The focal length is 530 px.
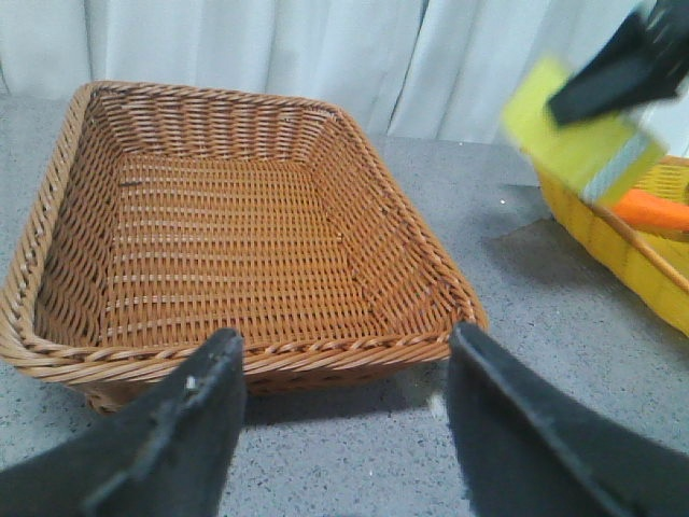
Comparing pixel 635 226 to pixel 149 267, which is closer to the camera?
pixel 149 267

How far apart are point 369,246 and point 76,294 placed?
196 mm

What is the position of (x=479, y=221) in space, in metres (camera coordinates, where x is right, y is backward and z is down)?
(0.137, -0.540, -0.016)

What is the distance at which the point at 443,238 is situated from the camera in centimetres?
49.6

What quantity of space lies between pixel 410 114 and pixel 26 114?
0.428 m

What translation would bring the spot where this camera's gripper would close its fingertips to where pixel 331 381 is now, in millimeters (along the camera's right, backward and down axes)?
(-8, -183, 49)

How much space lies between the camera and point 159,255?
368mm

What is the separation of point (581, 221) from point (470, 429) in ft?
1.478

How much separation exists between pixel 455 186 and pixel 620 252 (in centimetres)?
19.4

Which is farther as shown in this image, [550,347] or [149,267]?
[550,347]

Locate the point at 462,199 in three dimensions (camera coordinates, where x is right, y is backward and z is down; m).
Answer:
(0.127, -0.575, -0.040)

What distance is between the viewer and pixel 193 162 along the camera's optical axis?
0.487 metres

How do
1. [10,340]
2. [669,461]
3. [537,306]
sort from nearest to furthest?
[669,461] → [10,340] → [537,306]

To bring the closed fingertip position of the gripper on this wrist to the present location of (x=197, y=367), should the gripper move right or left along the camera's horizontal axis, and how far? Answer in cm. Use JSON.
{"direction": "left", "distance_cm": 2.3}

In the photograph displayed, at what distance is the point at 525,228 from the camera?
21.51 inches

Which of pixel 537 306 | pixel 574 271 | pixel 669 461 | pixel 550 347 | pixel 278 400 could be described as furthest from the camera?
pixel 574 271

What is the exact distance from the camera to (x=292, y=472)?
0.270m

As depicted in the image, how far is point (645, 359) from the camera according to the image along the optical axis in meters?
0.409

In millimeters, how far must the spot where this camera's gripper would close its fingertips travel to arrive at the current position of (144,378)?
137

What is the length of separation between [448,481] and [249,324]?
0.477ft

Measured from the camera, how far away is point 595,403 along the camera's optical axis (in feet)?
1.176

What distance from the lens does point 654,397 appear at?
376 millimetres

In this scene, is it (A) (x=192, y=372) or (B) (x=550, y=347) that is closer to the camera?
(A) (x=192, y=372)

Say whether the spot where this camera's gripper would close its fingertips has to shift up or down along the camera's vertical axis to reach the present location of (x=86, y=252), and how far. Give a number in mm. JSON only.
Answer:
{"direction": "up", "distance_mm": 23}

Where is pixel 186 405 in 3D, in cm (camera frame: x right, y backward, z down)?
(-2.2, -7.4, 2.3)

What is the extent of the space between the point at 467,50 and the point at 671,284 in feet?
1.258

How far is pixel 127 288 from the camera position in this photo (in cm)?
33.4
